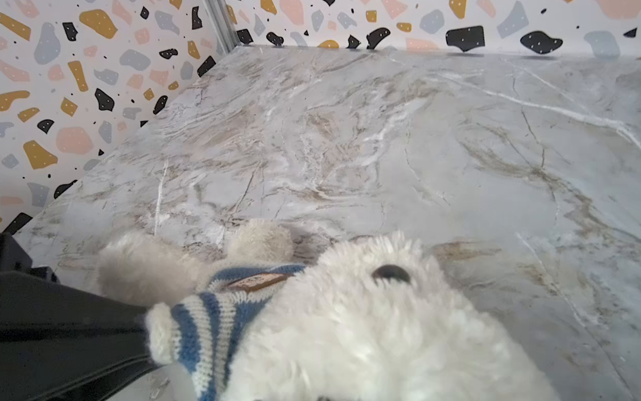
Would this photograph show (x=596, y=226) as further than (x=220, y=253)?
No

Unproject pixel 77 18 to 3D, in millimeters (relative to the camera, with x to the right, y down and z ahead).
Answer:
(-432, -302, 597)

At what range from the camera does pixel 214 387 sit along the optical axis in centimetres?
12.4

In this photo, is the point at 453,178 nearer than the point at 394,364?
No

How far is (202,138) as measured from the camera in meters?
0.57

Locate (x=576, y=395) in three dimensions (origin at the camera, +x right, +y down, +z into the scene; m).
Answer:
(0.167, 0.121, 0.239)

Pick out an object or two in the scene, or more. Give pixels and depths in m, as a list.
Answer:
- blue-and-white striped shirt (210,327): 0.135 m
- paw (159,337): 0.126 m

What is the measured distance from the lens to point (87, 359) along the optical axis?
11.7 centimetres

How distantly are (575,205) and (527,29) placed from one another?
0.30 metres

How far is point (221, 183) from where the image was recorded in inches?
18.94

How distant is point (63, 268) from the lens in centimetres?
44.0

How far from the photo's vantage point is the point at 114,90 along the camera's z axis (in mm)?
667

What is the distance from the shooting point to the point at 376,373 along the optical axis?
0.09 meters

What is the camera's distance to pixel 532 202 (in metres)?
0.35

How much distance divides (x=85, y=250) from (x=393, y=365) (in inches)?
19.84

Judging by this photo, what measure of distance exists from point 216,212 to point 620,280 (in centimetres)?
39.8

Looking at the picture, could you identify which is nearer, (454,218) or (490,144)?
(454,218)

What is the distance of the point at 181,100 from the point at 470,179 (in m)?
0.56
